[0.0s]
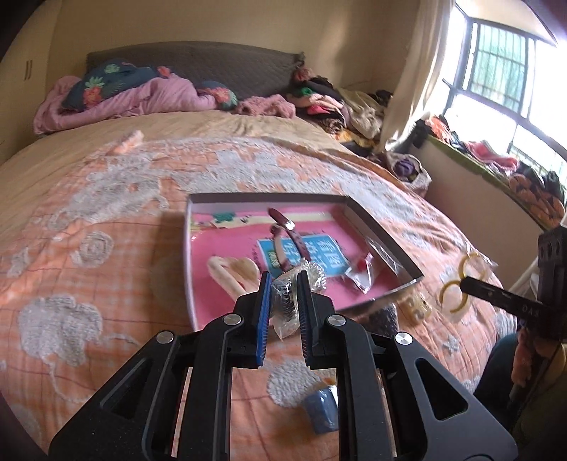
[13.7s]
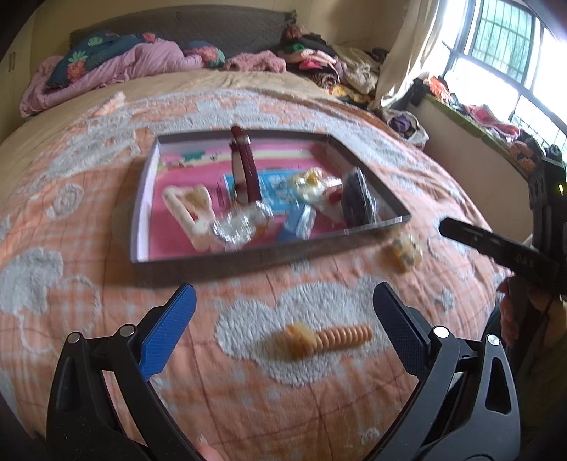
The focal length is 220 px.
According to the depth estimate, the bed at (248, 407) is 11.4 centimetres from the camera.
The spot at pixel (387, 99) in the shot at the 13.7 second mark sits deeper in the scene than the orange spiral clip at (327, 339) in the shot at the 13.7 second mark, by 123.1 centimetres.
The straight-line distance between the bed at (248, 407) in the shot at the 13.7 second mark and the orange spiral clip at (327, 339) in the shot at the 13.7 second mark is 8.2 centimetres.
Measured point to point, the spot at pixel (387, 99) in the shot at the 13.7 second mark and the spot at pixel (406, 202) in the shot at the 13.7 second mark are 156.9 centimetres apart.
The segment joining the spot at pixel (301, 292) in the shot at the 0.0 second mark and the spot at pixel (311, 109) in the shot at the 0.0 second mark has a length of 174.2 centimetres.
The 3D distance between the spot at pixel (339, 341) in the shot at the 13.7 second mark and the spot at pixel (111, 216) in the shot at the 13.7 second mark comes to 26.6 centimetres.
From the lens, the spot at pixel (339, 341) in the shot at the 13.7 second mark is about 15.4 centimetres away.
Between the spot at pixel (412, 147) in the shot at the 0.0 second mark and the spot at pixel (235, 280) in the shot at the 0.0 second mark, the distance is 212.8 centimetres.
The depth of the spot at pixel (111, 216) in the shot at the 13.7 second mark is 19.4 centimetres.
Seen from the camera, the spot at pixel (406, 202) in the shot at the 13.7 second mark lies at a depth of 32.0 centimetres.
